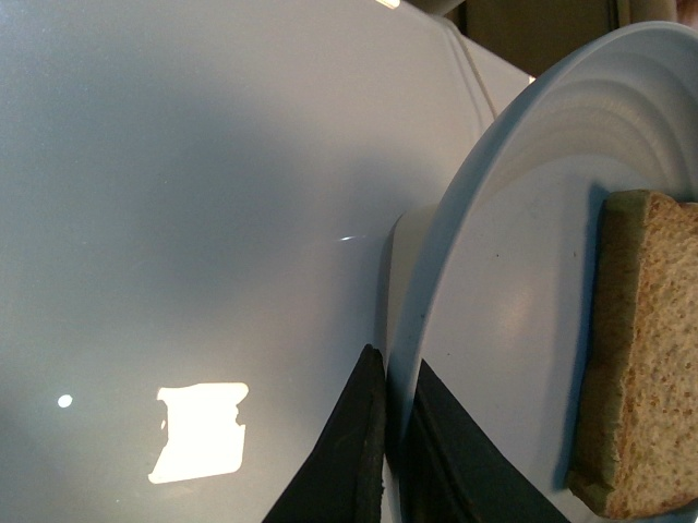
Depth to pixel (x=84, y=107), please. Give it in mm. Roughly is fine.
327 mm
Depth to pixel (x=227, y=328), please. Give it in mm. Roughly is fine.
368 mm
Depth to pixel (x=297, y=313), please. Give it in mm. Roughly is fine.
405 mm
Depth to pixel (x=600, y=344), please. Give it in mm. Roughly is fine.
150 mm
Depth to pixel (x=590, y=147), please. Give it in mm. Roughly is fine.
142 mm
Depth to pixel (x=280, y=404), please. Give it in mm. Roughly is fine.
386 mm
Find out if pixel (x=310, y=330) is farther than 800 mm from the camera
no
